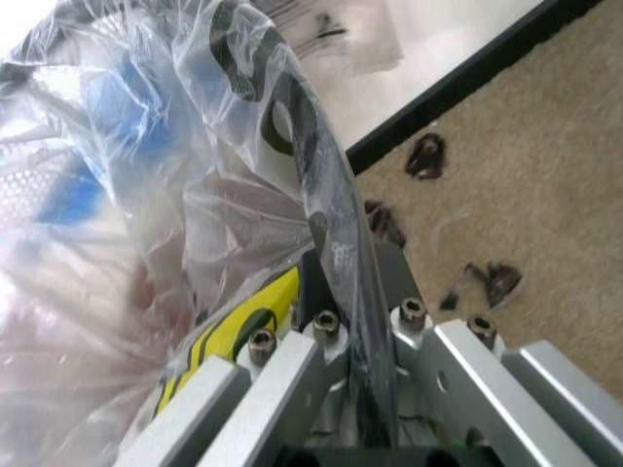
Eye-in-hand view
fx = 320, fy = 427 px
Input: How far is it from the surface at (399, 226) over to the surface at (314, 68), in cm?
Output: 22.4 cm.
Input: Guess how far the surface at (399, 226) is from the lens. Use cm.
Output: 50.0 cm.
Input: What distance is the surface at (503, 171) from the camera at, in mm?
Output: 428 mm.
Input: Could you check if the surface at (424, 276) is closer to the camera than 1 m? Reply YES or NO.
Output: YES.
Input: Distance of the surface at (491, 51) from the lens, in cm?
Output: 42.7 cm.
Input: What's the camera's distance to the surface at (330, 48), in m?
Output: 0.365 m.
